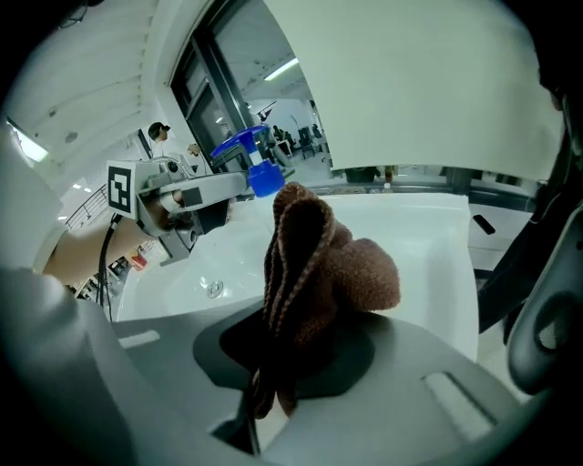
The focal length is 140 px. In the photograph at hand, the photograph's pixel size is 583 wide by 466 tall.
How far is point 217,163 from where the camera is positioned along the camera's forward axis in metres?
1.685

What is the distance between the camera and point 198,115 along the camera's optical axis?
134.8 cm

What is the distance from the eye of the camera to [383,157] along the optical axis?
613 millimetres

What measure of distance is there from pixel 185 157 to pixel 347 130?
2.014 metres

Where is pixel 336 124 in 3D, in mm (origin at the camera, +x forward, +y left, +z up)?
(641, -259, 586)

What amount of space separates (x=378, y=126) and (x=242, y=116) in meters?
1.248

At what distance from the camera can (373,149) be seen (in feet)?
2.041

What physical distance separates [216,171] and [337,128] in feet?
6.196

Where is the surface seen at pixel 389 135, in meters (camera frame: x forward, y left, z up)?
(0.525, -0.501, 0.473)

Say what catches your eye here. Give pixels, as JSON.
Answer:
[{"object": "cloth", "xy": [313, 272]}]

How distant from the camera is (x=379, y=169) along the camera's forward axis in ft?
3.379

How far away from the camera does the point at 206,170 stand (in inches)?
69.55

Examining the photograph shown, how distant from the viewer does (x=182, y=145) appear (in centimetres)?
142.5

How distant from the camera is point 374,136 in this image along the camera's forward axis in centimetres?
57.2
